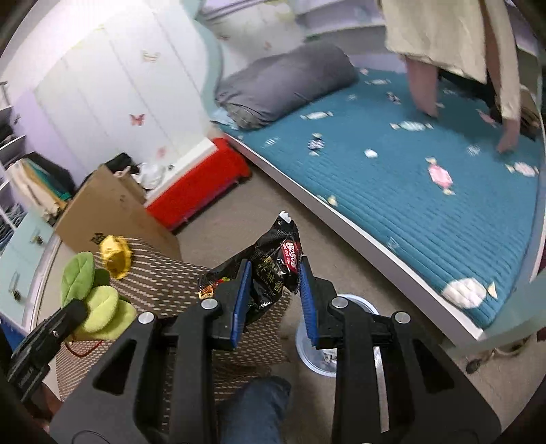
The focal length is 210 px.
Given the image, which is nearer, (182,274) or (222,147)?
(182,274)

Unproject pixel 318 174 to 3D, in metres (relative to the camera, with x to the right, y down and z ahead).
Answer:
(0.148, -0.122, 0.691)

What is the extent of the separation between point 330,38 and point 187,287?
1.972 meters

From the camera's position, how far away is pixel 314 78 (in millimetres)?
1061

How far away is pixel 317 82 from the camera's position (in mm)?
1073

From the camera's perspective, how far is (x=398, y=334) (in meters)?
0.056

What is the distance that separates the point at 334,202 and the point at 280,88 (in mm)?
816

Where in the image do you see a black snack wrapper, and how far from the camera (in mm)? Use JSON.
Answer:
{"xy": [273, 270], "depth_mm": 112}

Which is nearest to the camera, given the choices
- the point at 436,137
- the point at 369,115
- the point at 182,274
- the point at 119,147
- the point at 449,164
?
the point at 182,274

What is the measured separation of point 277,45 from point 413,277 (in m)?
1.938

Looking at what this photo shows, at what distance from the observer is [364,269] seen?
0.825 metres

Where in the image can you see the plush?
[96, 301]

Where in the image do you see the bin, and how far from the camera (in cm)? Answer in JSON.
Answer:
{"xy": [328, 359], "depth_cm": 58.2}

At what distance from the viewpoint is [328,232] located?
103.2cm

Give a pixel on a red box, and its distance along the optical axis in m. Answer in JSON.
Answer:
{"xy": [198, 184], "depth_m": 1.430}

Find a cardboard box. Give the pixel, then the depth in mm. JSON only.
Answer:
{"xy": [109, 205], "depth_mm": 866}

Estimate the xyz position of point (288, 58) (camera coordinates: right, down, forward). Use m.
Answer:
(0.088, -0.971, 1.087)

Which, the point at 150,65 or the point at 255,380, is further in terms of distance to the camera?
the point at 150,65

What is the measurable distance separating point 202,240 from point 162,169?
0.669 metres

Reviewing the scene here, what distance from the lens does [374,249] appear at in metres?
0.488

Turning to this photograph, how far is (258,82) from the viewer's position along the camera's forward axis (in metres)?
1.075

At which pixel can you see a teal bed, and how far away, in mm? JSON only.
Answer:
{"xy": [410, 164], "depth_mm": 542}

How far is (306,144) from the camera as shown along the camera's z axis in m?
0.846
